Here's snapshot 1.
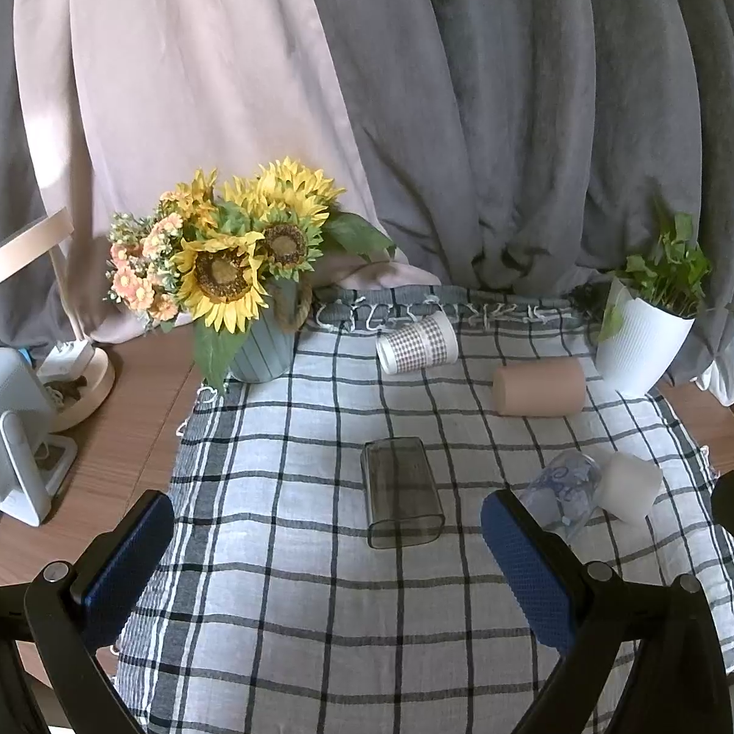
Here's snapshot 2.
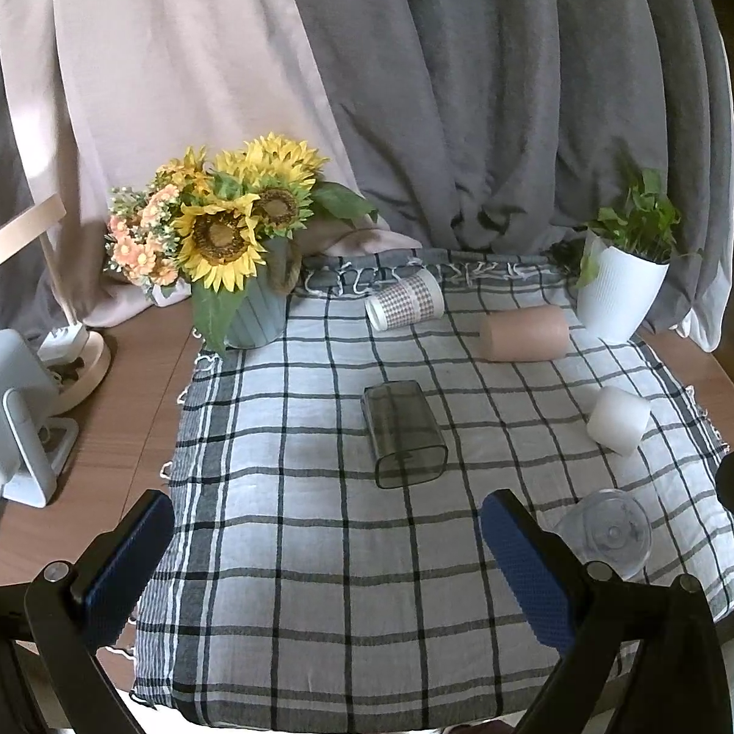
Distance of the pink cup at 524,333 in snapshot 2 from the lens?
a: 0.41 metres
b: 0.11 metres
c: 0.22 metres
a

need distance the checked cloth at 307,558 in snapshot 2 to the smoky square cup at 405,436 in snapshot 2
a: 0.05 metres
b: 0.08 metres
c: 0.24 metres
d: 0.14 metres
d

